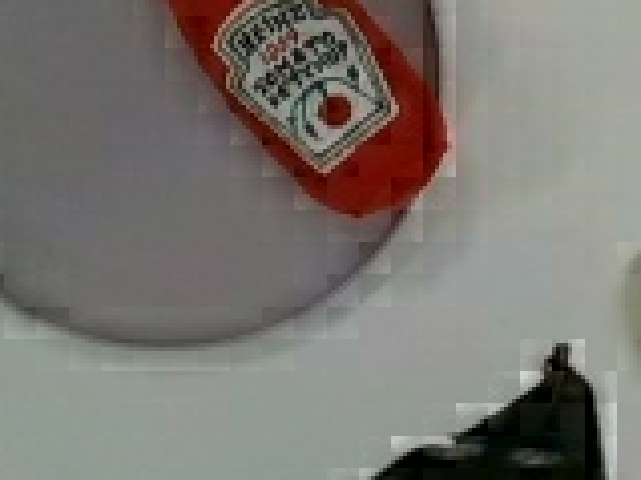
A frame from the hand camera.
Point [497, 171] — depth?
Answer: around 0.568 metres
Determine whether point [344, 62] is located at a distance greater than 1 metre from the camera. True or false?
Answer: false
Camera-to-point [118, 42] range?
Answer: around 0.577 metres
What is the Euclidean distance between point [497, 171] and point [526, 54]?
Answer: around 0.056 metres
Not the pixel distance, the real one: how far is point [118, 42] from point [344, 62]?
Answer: around 0.122 metres
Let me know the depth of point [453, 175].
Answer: around 0.571 metres
